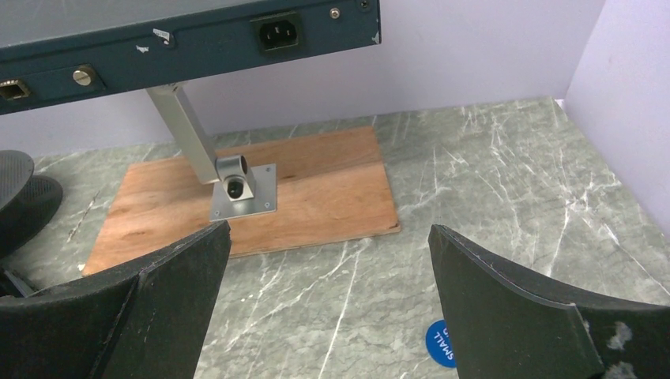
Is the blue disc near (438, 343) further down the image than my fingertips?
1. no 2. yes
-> 2
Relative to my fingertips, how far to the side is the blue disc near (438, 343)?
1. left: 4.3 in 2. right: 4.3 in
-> 2
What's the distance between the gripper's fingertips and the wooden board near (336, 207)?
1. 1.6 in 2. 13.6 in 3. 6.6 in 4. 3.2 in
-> 2
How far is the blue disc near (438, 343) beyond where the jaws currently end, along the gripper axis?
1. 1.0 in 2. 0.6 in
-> 1
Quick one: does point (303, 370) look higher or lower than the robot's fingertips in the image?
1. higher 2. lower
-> 2
